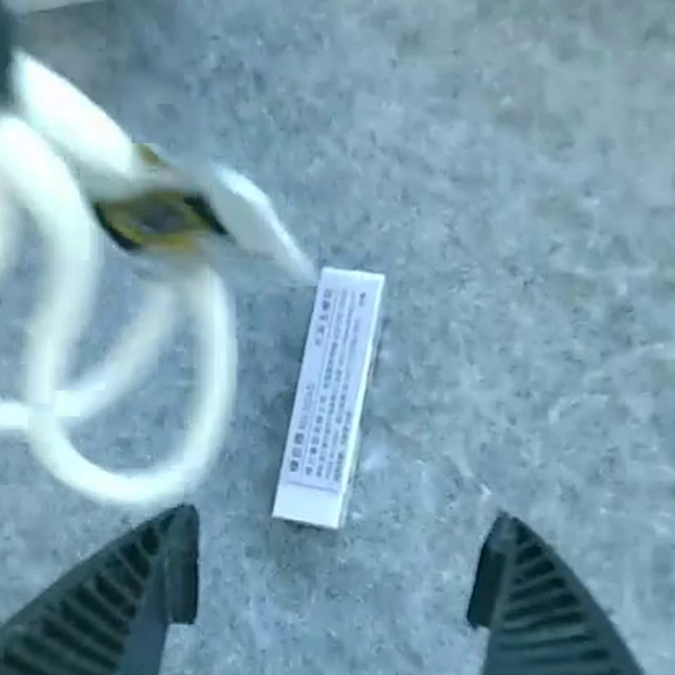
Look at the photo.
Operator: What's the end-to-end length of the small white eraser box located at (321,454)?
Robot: 0.06 m.
